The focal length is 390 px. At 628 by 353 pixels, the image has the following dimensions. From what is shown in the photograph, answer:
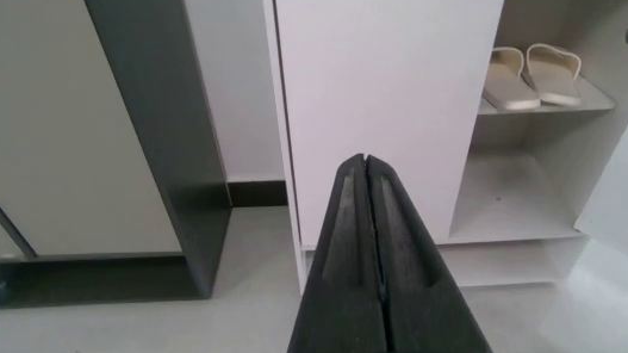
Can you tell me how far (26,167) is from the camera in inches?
20.86

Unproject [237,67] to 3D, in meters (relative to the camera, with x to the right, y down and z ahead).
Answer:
(-0.140, -0.201, 0.731)

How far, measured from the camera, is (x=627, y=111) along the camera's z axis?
504mm

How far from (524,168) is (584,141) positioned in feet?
0.479

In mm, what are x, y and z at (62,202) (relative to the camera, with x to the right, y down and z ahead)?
(-355, 36, 566)

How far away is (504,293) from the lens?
0.692 metres

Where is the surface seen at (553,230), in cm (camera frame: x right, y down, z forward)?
(39.3, 8.9, 61.8)

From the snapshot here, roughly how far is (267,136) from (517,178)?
0.497 meters

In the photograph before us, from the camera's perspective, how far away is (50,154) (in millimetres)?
518

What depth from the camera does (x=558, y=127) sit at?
26.21 inches

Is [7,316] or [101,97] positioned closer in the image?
[101,97]

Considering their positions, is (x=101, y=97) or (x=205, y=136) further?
(x=205, y=136)

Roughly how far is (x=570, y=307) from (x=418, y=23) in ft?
1.897

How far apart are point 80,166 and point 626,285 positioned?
3.048 ft

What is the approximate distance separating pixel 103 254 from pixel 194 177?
186 mm

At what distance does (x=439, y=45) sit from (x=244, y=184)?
0.557m

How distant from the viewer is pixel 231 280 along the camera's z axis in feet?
2.448

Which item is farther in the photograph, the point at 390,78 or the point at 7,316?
the point at 7,316

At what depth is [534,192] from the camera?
2.246 ft

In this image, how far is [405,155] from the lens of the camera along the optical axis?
20.57 inches

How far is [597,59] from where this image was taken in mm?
564
